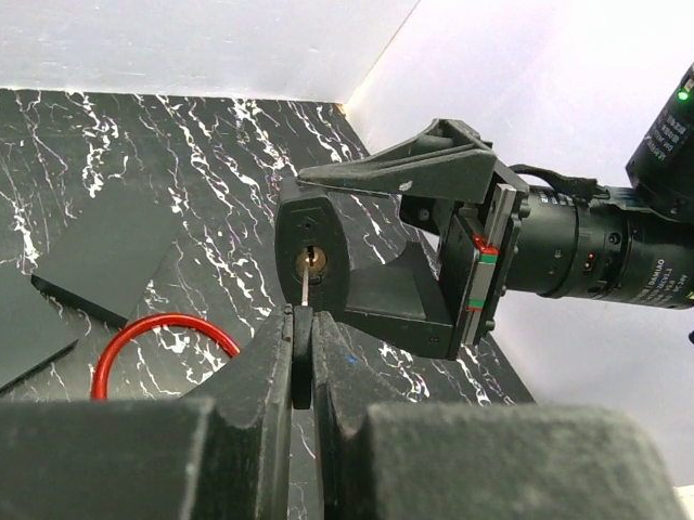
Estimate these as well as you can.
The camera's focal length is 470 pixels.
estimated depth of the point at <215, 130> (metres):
0.72
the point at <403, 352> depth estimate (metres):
0.69
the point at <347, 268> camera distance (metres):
0.19
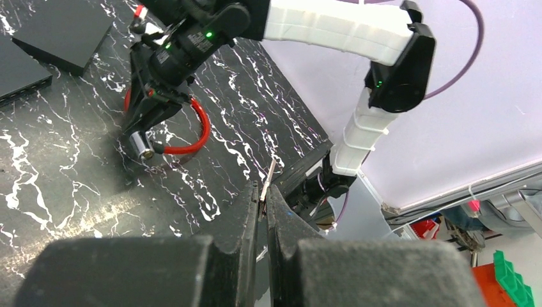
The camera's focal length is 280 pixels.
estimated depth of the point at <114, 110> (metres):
0.49
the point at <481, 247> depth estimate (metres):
1.57
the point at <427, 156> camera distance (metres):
0.79
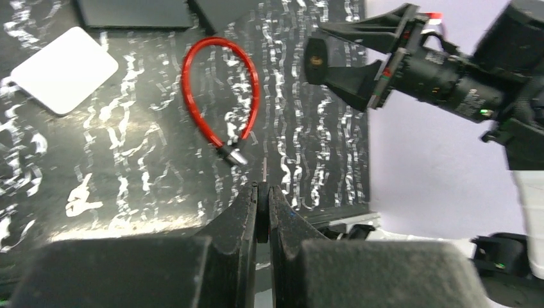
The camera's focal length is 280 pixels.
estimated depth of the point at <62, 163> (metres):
0.37
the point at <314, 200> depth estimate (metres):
0.70
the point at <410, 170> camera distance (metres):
0.82
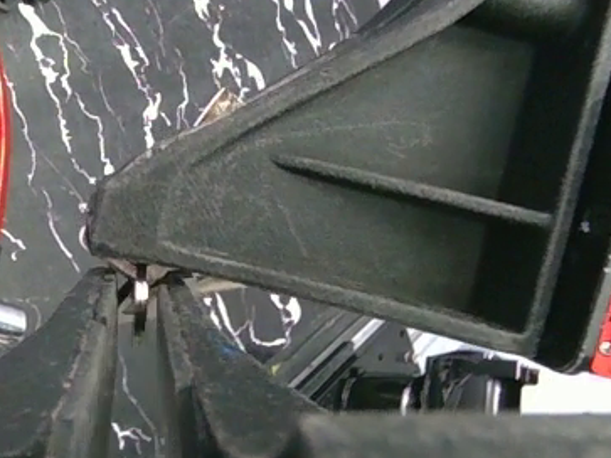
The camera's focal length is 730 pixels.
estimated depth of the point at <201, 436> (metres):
0.06
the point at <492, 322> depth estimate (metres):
0.14
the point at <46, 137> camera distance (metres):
0.41
